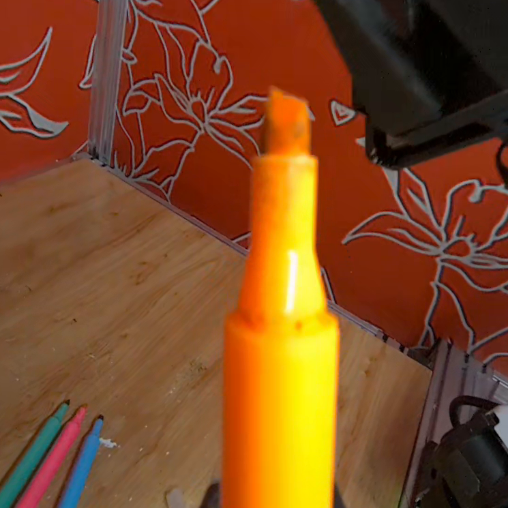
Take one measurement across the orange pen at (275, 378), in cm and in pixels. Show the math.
Real span: about 1.4 cm
Edges: (224, 378), (336, 380)
Apparent span = sqrt((336 - 224)^2 + (380 - 378)^2) = 112 px
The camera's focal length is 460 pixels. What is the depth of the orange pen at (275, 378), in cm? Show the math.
Distance from the camera = focal length * real span / apparent span = 460 * 1.4 / 112 = 5.8 cm
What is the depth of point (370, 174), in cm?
71.4
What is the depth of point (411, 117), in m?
0.14
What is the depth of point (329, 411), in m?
0.06
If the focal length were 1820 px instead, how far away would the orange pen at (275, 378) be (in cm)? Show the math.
Distance from the camera = focal length * real span / apparent span = 1820 * 1.4 / 112 = 22.8 cm
